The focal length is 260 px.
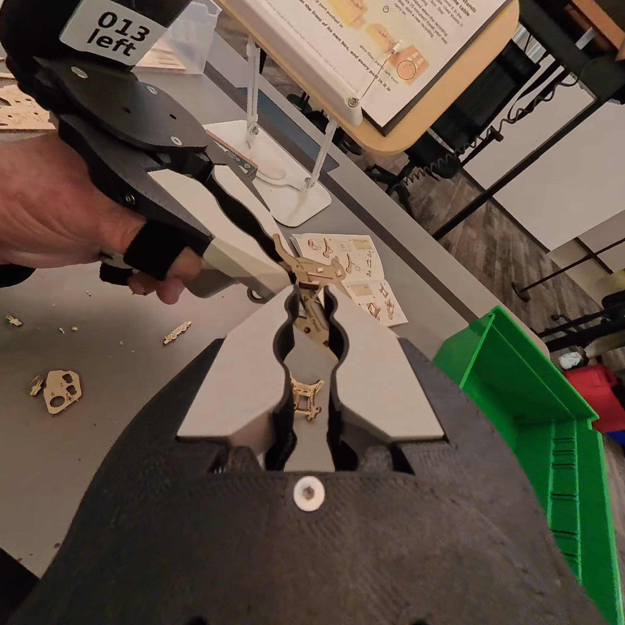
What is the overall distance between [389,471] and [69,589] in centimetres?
5.6

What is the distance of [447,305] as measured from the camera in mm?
533

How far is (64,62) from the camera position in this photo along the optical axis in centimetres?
11.8

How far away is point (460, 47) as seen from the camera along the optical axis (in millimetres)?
302

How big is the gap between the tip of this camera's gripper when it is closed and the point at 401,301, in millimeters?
350

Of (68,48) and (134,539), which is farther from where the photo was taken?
(68,48)

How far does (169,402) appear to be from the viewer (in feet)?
0.233

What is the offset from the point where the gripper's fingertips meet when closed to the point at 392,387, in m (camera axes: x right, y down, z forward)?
(0.023, 0.037, -0.077)

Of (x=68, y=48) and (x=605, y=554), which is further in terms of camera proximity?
(x=605, y=554)

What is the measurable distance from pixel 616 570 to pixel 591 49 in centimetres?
179.2

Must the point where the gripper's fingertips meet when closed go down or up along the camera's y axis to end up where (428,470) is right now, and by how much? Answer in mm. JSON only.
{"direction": "down", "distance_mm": 49}

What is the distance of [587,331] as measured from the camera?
6.129ft

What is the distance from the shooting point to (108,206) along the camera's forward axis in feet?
0.432

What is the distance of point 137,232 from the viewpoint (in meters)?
0.134

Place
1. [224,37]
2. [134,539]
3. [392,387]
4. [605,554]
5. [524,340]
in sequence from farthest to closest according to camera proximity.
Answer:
[224,37] > [524,340] > [605,554] > [392,387] > [134,539]

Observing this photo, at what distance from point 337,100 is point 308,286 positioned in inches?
10.66

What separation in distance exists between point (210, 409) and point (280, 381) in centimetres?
2.0

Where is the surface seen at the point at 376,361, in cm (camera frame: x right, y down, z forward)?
(2.1, 1.6, 8.5)

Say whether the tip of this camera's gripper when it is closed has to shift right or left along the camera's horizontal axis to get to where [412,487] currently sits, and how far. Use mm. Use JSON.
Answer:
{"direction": "right", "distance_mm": 19}

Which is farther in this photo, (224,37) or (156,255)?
(224,37)

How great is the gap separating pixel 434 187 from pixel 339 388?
351.2 centimetres

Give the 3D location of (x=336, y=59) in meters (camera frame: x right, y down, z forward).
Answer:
(0.027, -0.294, 0.304)

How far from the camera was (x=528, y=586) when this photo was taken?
39mm

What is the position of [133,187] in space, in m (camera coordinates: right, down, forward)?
(-0.076, -0.054, 0.112)

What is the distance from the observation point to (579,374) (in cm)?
207.3

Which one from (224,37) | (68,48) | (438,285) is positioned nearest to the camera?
(68,48)

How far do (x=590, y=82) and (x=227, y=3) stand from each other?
62.20 inches
